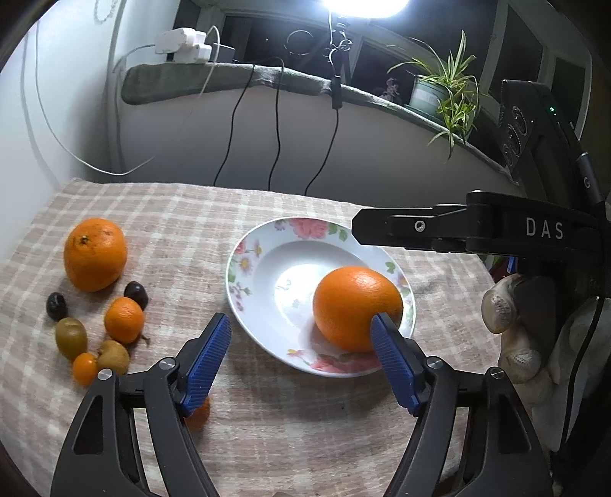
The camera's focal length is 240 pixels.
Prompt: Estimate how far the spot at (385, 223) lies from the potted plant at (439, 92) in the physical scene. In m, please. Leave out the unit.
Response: 0.553

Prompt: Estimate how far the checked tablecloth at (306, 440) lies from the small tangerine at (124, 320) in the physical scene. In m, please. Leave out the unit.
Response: 0.156

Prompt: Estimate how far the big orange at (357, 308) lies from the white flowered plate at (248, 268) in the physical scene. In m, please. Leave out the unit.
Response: 0.102

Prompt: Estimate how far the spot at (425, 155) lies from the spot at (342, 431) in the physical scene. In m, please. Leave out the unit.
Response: 0.563

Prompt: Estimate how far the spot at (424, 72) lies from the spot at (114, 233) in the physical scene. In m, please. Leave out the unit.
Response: 0.740

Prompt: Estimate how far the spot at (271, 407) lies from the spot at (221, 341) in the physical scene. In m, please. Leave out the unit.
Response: 0.079

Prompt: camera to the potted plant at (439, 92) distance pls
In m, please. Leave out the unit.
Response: 0.389

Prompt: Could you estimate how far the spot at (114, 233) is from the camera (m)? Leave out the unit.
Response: 0.166

